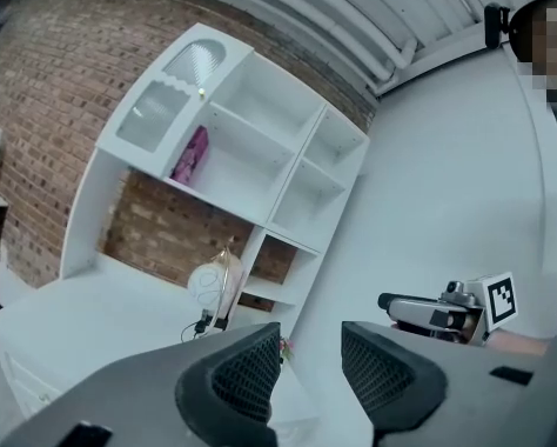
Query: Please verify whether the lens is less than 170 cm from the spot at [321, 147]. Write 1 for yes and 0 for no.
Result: 1
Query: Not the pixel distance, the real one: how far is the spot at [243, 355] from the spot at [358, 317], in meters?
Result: Best guess: 0.804 m.
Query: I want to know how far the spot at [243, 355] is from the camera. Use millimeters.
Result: Depth: 74 mm.
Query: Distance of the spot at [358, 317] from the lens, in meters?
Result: Close to 0.686 m.
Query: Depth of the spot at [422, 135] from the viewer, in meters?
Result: Roughly 0.771 m from the viewpoint.
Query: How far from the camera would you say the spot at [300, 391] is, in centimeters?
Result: I'd say 70.1 cm.
